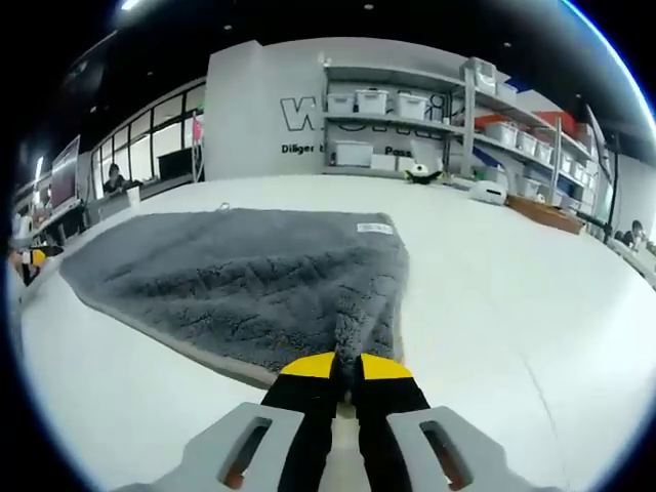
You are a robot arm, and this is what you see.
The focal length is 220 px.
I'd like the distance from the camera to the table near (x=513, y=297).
17cm

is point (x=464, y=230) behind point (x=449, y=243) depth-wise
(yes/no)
Yes

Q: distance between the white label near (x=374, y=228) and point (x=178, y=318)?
27cm

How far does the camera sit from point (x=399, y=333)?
13cm

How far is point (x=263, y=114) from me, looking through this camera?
219cm

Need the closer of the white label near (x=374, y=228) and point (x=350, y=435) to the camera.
Point (x=350, y=435)

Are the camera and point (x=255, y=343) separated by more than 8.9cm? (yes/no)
Yes

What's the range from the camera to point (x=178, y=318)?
13cm

